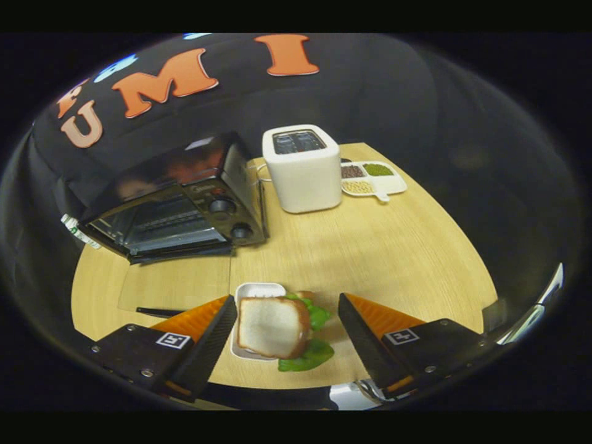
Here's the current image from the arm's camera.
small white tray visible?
Yes.

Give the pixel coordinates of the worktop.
(379, 246)

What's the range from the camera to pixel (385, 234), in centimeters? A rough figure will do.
35 centimeters.

